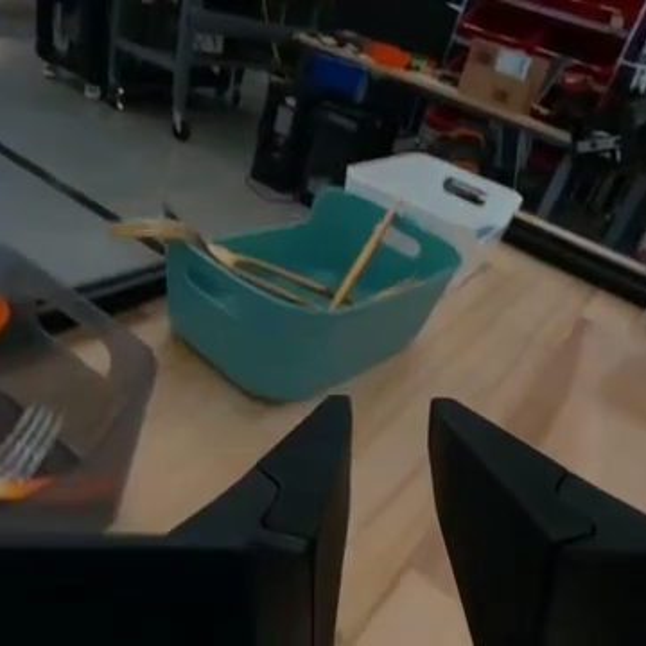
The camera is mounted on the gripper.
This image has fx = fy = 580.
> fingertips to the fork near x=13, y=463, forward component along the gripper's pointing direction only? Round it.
about 13 centimetres
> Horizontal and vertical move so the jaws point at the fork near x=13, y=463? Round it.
16 centimetres to the left; 9 centimetres down
